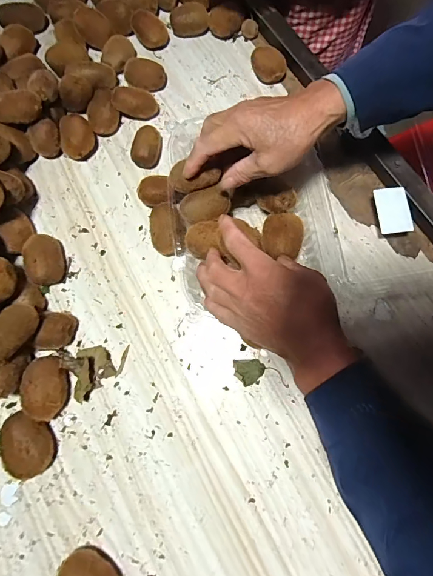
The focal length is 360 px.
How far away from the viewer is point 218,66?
1.747ft

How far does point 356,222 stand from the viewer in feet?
1.538

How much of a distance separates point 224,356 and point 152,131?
32.3 cm

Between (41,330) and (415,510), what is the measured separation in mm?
399

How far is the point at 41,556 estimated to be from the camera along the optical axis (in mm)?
456

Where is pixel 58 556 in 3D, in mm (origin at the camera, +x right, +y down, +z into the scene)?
(-161, 272, 452)

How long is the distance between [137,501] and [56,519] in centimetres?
9.0

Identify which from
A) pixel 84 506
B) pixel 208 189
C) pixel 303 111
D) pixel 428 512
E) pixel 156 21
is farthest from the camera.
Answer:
pixel 156 21

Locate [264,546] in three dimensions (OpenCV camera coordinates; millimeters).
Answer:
(54, 263, 431)

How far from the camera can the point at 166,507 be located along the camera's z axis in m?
0.445

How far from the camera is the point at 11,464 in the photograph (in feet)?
1.447

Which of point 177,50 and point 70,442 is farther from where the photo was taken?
point 177,50

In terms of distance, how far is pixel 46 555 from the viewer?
0.455m

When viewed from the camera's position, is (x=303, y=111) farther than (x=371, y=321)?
No

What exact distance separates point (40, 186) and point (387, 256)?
495mm

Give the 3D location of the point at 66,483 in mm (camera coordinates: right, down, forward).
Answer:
(-162, 207, 462)

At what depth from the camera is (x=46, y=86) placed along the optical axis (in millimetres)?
482

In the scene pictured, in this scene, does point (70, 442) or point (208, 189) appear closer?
point (208, 189)

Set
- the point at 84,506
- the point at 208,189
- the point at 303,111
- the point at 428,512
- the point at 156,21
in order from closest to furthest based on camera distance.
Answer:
the point at 428,512
the point at 303,111
the point at 208,189
the point at 84,506
the point at 156,21

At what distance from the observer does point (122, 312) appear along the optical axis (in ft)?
1.582

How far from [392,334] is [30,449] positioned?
0.424 meters

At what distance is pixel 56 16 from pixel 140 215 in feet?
1.245

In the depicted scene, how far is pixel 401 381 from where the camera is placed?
43.4 centimetres
